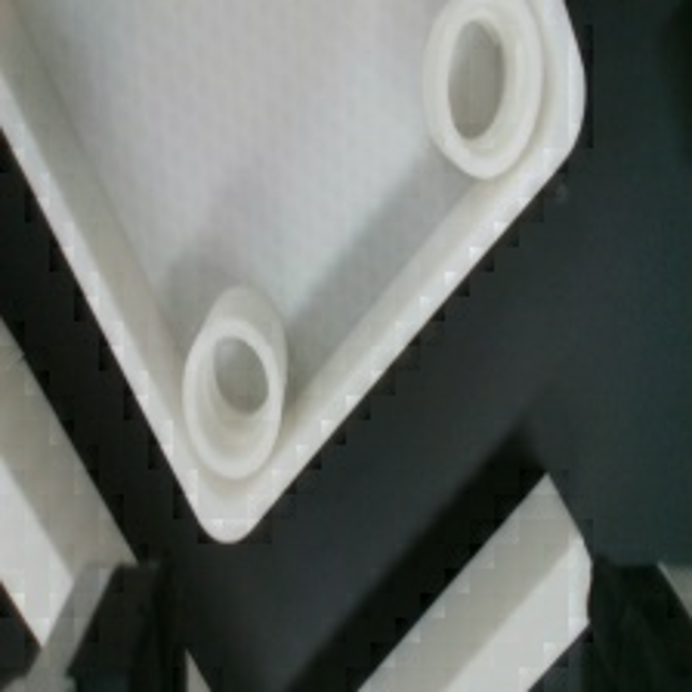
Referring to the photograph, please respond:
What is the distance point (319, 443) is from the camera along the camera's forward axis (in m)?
0.17

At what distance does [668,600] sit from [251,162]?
5.85 inches

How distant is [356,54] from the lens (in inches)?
6.94

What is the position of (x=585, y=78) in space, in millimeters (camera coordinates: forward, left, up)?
(182, -87, 55)

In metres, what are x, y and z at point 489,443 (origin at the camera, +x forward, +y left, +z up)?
(0.205, -0.058, -0.024)

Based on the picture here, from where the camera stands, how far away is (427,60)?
0.564ft

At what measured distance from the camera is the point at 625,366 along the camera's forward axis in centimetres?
20.2

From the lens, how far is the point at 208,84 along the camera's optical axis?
17.6 cm

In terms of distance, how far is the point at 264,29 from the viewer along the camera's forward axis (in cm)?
17.3

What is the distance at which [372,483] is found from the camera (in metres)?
0.20

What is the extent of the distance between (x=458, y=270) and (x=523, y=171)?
2.7 centimetres

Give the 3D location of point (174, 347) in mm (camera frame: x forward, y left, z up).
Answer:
(189, 68, -2)

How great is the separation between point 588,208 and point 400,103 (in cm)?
7.8

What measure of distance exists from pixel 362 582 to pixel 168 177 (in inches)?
4.81

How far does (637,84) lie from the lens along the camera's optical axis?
0.18 metres

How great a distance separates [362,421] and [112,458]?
0.10m

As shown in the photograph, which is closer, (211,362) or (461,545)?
(211,362)

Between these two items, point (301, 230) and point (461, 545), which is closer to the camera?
point (301, 230)

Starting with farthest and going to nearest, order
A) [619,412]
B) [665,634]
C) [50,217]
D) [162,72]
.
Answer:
[619,412]
[162,72]
[50,217]
[665,634]

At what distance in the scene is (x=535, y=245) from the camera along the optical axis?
19.2cm

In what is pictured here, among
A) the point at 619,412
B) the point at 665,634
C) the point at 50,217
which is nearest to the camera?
the point at 665,634

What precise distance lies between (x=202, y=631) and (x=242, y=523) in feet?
0.18

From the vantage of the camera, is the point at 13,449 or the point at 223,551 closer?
the point at 13,449
